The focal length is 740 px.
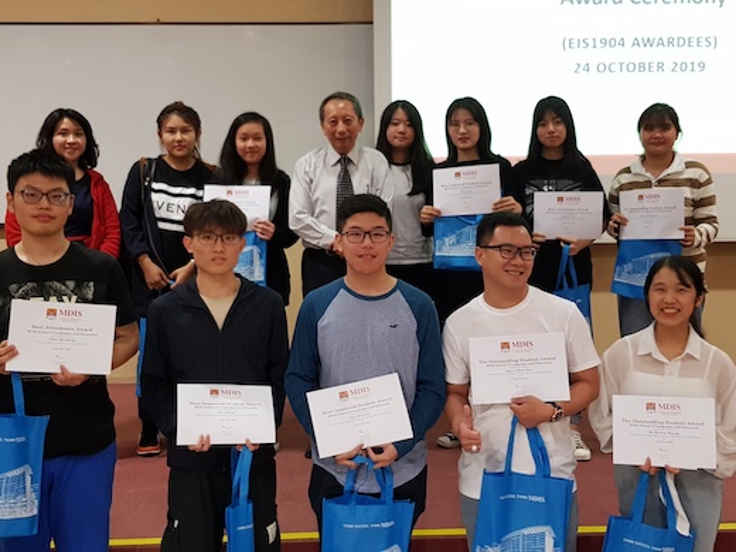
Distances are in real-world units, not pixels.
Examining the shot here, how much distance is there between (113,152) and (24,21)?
0.86 meters

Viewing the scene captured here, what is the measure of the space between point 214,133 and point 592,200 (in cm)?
233

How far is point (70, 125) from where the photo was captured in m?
2.91

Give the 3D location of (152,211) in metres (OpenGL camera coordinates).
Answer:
(-0.84, 0.25, -2.92)

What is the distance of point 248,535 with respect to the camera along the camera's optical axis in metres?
1.80

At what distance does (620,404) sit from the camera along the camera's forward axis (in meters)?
1.89

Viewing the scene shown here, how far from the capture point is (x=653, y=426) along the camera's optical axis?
1876mm

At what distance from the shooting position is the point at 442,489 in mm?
2834

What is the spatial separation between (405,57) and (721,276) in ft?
7.39

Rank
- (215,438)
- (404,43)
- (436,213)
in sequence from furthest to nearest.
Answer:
(404,43) > (436,213) > (215,438)

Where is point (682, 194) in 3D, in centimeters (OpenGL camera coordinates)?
(120, 31, -280)

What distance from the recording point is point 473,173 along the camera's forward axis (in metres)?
2.77

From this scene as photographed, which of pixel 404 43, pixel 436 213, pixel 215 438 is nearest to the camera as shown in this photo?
pixel 215 438

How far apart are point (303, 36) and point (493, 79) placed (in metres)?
1.10

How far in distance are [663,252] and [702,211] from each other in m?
0.26

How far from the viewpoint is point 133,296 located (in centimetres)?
302

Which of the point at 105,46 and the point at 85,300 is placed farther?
the point at 105,46

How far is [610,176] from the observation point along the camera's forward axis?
4114 mm

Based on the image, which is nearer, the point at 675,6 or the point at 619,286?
the point at 619,286

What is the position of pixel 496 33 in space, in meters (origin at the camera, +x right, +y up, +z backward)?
(0.69, 1.31, -3.99)

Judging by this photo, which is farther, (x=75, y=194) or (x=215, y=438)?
(x=75, y=194)

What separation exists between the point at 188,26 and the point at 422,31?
4.35 feet

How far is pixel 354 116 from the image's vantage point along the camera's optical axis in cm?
288
